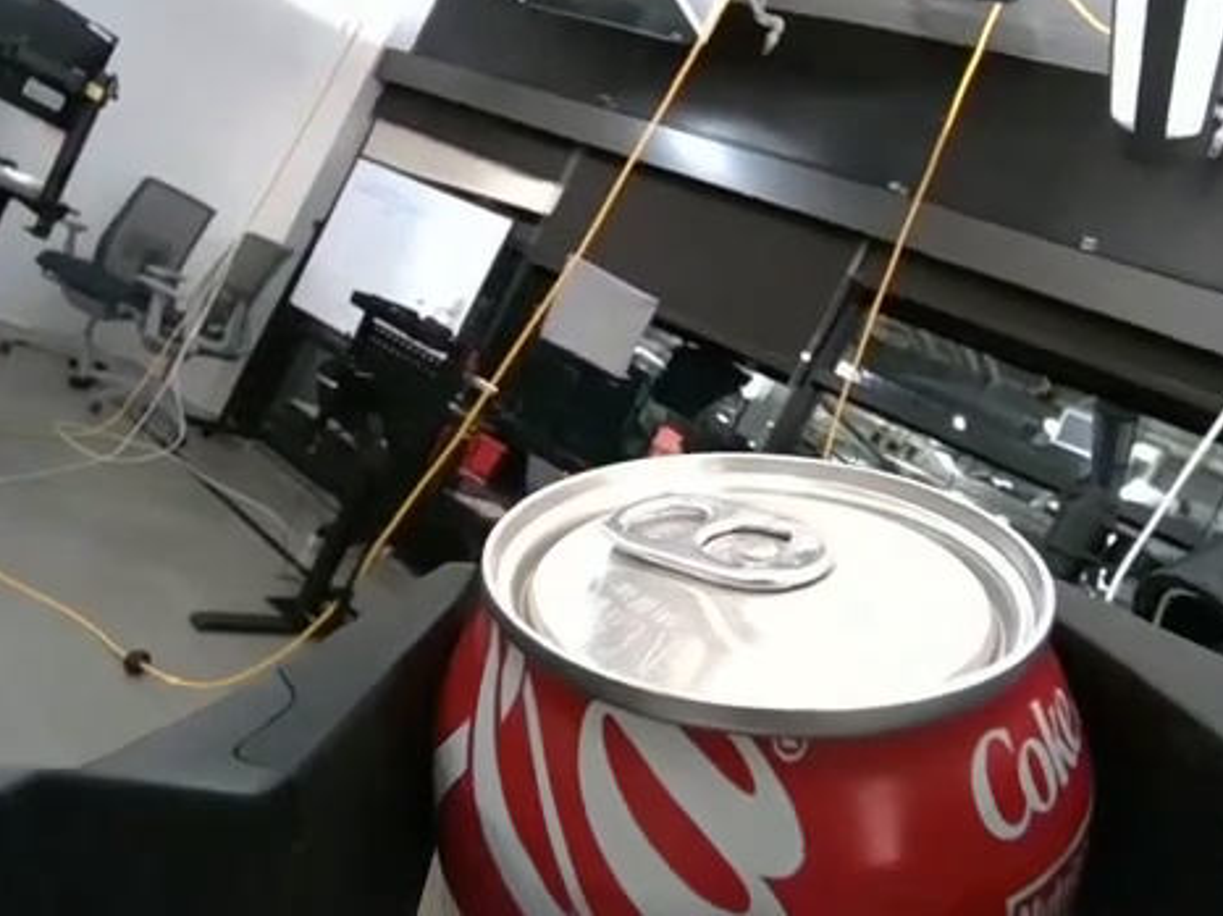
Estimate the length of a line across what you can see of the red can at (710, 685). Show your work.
Physical span ≈ 5.7 cm
Edges: (444, 685), (1064, 685)
Span in the image = 1064 - 444 = 620 px
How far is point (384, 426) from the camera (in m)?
2.563
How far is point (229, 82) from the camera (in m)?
4.323
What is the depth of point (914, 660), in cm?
7.3
